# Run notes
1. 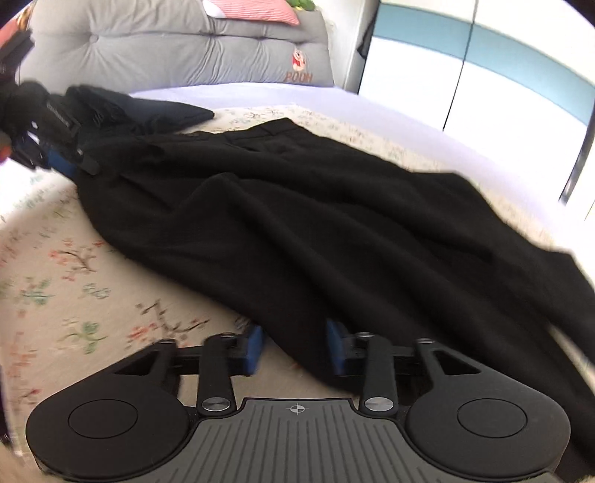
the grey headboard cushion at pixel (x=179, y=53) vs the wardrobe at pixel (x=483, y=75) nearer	the grey headboard cushion
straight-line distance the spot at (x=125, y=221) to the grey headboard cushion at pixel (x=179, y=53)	0.86 m
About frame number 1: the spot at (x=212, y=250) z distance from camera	0.15 m
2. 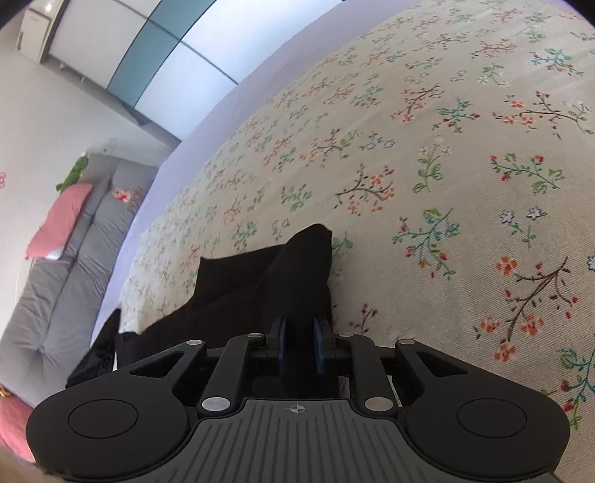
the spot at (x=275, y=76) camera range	0.62 m
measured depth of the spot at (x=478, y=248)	0.12 m
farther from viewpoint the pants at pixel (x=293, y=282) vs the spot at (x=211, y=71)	the spot at (x=211, y=71)
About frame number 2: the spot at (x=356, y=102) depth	0.26 m
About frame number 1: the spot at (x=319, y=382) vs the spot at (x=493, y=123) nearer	the spot at (x=319, y=382)
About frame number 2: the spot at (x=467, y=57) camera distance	0.18 m
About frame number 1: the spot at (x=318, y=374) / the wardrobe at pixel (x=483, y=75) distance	1.76 m
